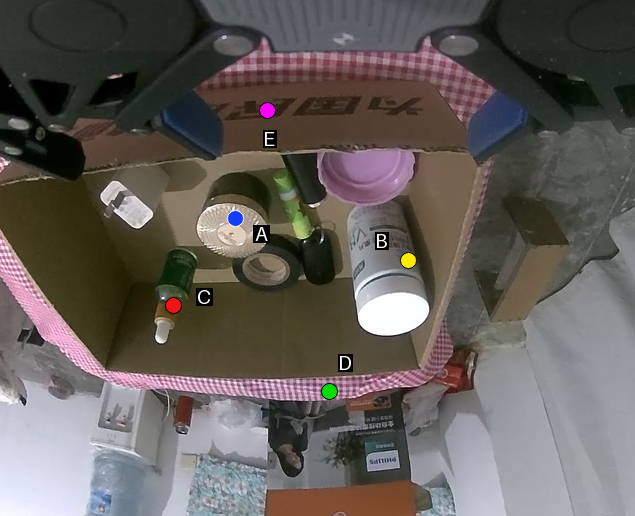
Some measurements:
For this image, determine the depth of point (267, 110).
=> 20.9 cm
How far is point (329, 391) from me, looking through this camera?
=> 52.6 cm
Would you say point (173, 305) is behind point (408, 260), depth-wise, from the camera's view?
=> yep
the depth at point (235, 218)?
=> 28.7 cm
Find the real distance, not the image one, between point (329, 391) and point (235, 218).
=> 33.5 cm
